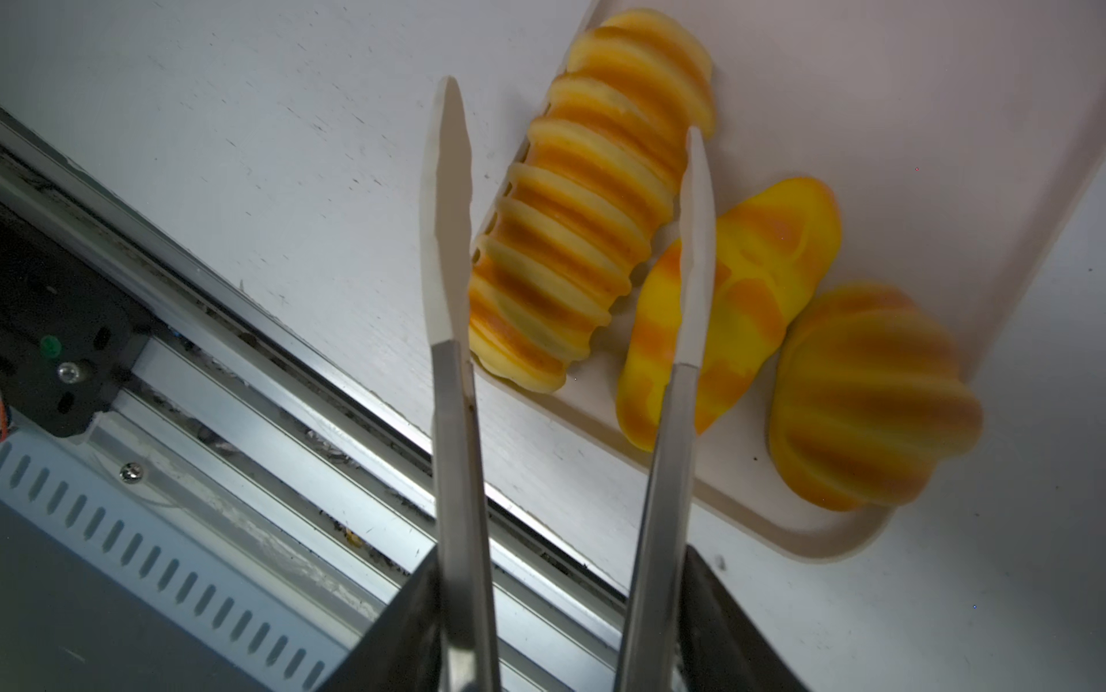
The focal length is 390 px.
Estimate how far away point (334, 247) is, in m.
0.188
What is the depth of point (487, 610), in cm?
7.5
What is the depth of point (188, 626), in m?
0.197
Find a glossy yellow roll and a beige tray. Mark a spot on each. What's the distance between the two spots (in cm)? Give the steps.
Glossy yellow roll: at (581, 212), depth ≈ 14.3 cm
Beige tray: at (939, 104), depth ≈ 17.7 cm
Difference across the image ≈ 17.5 cm
Depth difference = 17.7 - 14.3 = 3.4 cm
Distance = sqrt(difference across the image^2 + depth difference^2) = sqrt(17.5^2 + 3.4^2) = 17.8 cm
